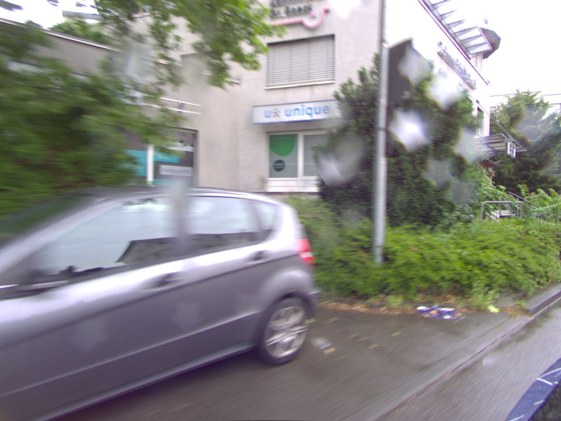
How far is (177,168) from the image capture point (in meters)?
11.4

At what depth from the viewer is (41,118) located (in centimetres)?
485

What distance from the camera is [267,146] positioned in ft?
40.9

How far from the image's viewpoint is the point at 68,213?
2.09 metres

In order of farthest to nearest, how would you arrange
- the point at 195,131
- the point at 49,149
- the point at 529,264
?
1. the point at 195,131
2. the point at 529,264
3. the point at 49,149

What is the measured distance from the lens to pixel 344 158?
7.00 metres

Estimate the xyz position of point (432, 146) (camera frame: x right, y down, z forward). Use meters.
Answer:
(2.83, -1.15, 6.56)

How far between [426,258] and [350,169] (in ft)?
7.70

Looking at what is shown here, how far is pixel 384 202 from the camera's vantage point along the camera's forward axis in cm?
551

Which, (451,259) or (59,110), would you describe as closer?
(59,110)

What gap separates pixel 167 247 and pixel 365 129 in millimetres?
4505

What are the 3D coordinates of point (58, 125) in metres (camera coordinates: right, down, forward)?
(-3.19, -1.17, 4.89)

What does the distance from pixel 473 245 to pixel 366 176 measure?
208 centimetres

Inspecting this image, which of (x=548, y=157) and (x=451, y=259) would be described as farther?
(x=548, y=157)

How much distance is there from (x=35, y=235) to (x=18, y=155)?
2.90m

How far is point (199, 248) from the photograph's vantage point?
13.1 feet

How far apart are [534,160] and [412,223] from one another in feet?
81.7

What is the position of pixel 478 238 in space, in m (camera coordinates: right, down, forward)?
(3.42, 0.47, 6.15)

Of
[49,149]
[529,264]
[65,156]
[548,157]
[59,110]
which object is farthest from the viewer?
[548,157]

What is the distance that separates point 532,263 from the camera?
5.92 meters

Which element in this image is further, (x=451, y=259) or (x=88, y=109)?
(x=451, y=259)

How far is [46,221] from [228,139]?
10542 millimetres

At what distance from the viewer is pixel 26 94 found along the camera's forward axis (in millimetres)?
4141
